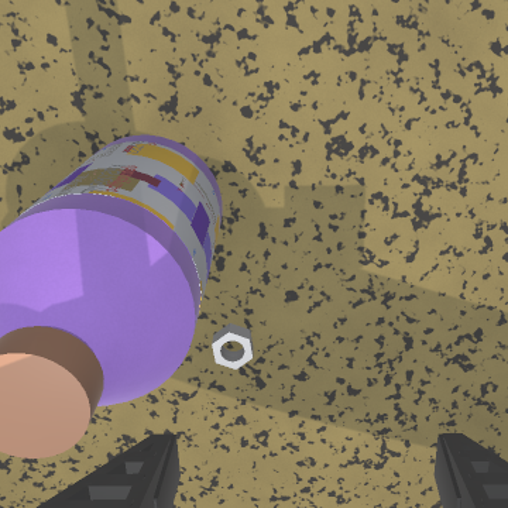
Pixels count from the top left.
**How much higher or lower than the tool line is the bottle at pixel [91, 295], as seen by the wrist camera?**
up by 2.7 cm

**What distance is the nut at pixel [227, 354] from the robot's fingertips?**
approximately 17.9 cm

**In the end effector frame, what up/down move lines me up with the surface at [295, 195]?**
up by 1.1 cm

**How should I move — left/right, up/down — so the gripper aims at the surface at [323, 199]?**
right by 0.8 cm / up by 0.9 cm

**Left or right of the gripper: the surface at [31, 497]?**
left

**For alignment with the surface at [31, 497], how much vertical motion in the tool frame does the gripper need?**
down by 16.6 cm

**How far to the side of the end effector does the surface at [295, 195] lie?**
left by 0.6 cm

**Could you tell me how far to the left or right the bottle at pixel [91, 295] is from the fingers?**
left by 5.8 cm

